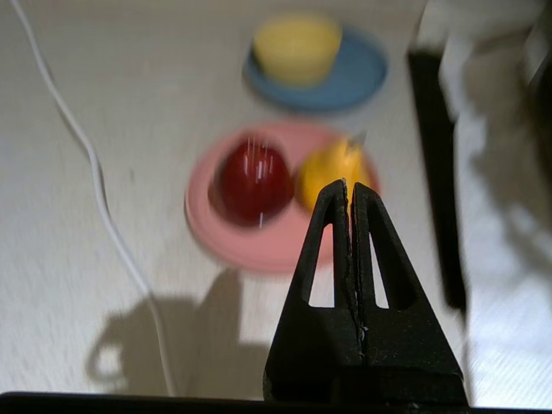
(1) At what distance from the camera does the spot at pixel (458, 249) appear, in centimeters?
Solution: 37.5 cm
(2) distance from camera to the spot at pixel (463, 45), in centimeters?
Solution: 55.9 cm
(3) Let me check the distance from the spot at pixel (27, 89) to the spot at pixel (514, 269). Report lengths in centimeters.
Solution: 64.1 cm
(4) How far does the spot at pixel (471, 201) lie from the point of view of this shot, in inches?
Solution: 15.9 in
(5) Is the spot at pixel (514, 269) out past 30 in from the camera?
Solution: no
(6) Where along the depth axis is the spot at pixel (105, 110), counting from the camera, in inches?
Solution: 20.1 in
